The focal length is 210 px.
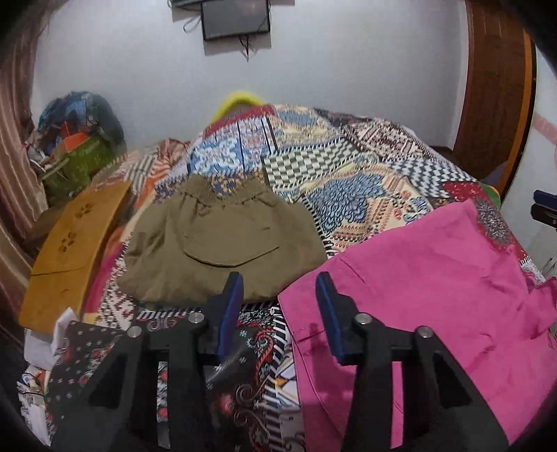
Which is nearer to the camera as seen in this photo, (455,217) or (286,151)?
(455,217)

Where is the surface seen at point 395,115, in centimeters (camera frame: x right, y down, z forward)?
(97.8, -91.5, 143.3)

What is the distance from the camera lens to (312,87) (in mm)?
1222

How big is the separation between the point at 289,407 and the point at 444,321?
0.155 m

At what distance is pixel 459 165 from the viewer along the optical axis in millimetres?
1491

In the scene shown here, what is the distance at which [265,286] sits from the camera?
8.54 inches

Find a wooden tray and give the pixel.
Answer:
[69,239]

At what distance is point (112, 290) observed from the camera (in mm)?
229

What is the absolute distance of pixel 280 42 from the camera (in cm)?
96.9

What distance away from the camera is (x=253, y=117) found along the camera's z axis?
55.5 cm

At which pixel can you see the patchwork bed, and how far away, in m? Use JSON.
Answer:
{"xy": [348, 180], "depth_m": 0.325}

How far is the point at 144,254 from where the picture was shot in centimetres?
23.6

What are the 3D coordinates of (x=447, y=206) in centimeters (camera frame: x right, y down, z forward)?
(22.4, -2.4, 22.1)

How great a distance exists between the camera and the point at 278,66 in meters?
1.089

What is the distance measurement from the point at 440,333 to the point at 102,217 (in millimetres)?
691

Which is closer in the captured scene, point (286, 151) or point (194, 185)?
point (194, 185)

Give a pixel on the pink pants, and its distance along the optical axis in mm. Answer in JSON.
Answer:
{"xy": [418, 295], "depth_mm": 164}

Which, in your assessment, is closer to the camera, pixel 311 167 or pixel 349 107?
pixel 311 167

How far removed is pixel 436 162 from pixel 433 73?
171.6cm

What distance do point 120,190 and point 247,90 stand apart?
1037mm
